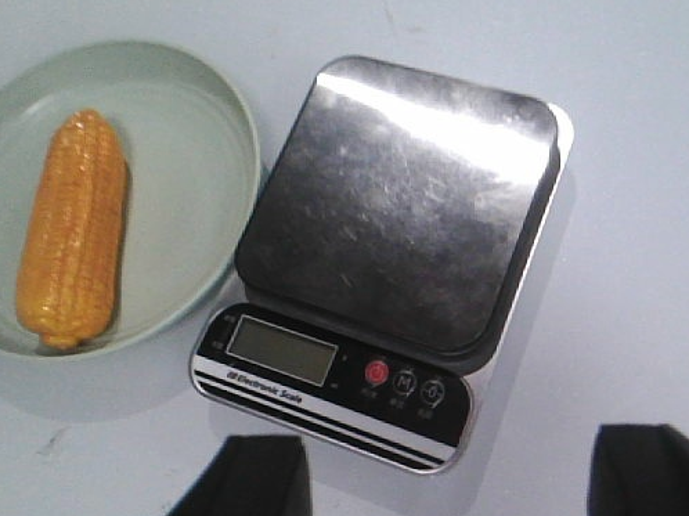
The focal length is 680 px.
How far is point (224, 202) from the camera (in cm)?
39.4
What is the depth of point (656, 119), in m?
0.389
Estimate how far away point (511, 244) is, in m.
0.329
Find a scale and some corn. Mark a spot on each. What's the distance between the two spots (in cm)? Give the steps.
Scale: pixel (386, 244), depth: about 33.8 cm
Corn: pixel (67, 281), depth: about 35.2 cm
Offset in the image plane: about 16.5 cm
Depth offset = 35.2 - 33.8 = 1.4 cm
Distance = sqrt(offset in the image plane^2 + depth offset^2) = sqrt(16.5^2 + 1.4^2) = 16.6 cm
